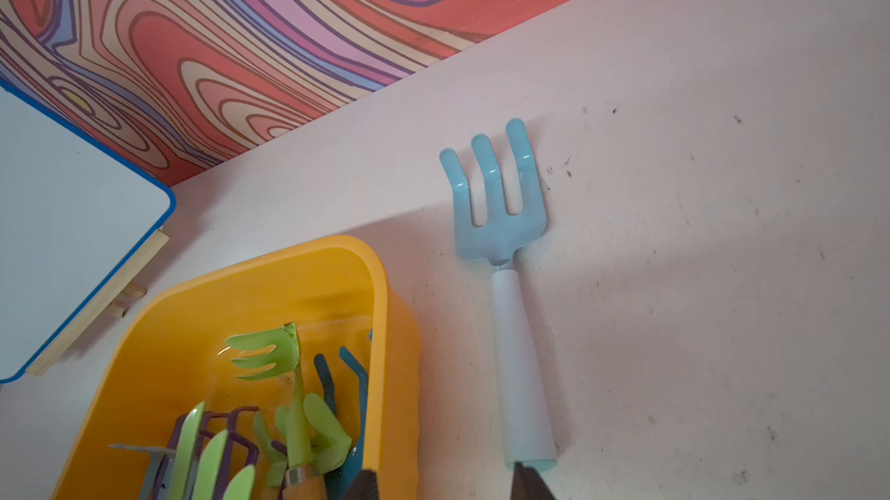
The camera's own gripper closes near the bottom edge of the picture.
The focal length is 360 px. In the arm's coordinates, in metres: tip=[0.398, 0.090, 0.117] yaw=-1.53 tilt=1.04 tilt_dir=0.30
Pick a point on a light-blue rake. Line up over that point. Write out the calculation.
Light-blue rake: at (508, 297)
Spot straight below the gripper: (537, 497)
Gap right in the image ~ -0.003 m
Gap up in the image ~ 0.096 m
Image right, in the arm's axes = (cos(yaw), sin(yaw)) = (cos(-1.53), sin(-1.53)) = (0.041, -0.999)
Image up, in the arm's axes = (-sin(yaw), cos(yaw)) = (0.999, 0.041)
Move = gap right * image right + gap up * image up = -0.003 * (0.041, -0.999) + 0.096 * (0.999, 0.041) = (0.096, 0.007) m
Goal = tip + move = (0.398, 0.090) + (0.096, 0.007) = (0.494, 0.097) m
Length of the move = sqrt(0.096**2 + 0.007**2) = 0.096 m
Lined up before the move (within 0.02 m)? 0.096 >= 0.02, so no
